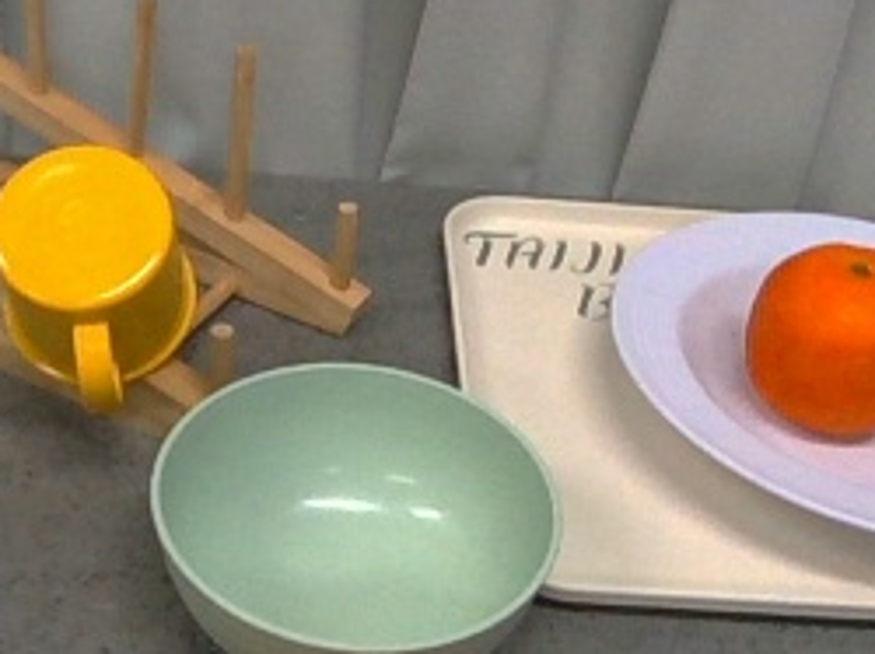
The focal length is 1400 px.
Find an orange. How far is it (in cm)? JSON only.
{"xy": [838, 340], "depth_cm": 54.9}
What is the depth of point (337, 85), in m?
0.726
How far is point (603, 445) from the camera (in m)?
0.585
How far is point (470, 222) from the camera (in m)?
0.730
